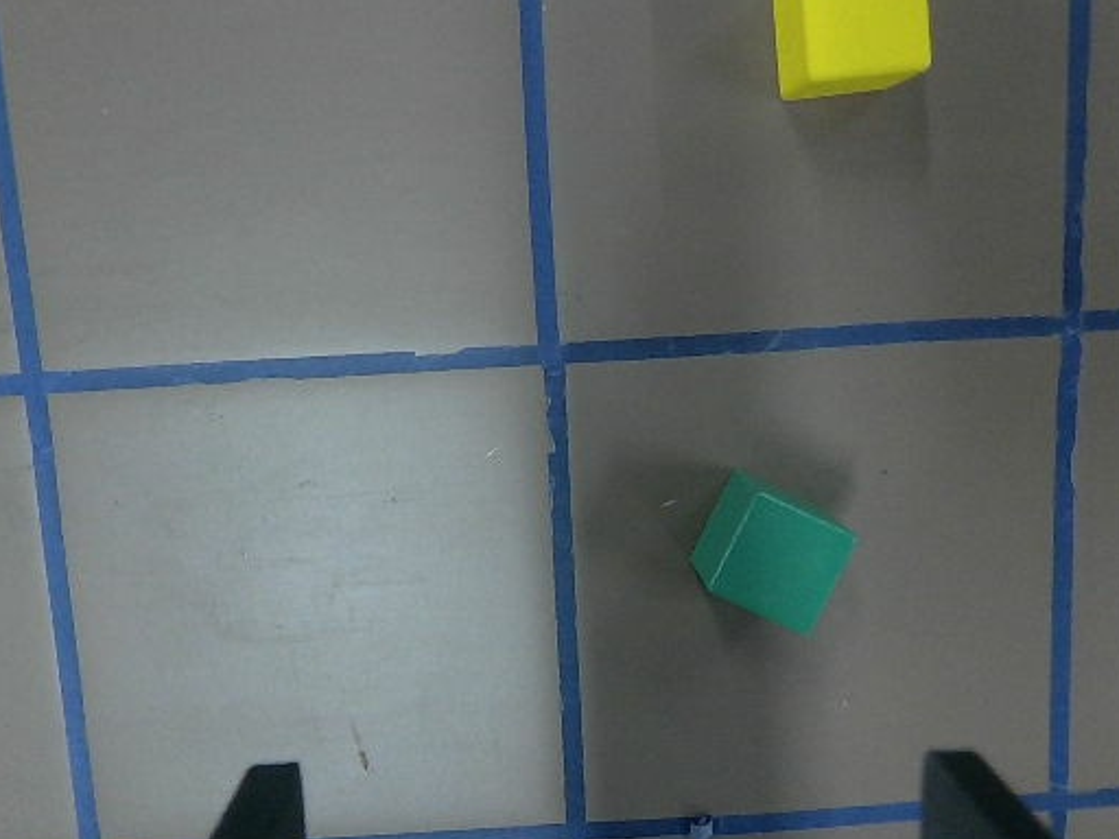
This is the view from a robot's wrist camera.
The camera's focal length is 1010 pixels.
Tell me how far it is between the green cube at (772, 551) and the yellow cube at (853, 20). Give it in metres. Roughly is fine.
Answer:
Roughly 0.22 metres.
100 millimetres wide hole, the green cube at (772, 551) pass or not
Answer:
yes
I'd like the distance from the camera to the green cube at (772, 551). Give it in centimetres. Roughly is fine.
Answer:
Looks like 43 centimetres.
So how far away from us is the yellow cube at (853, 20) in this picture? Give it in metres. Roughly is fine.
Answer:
Approximately 0.40 metres.
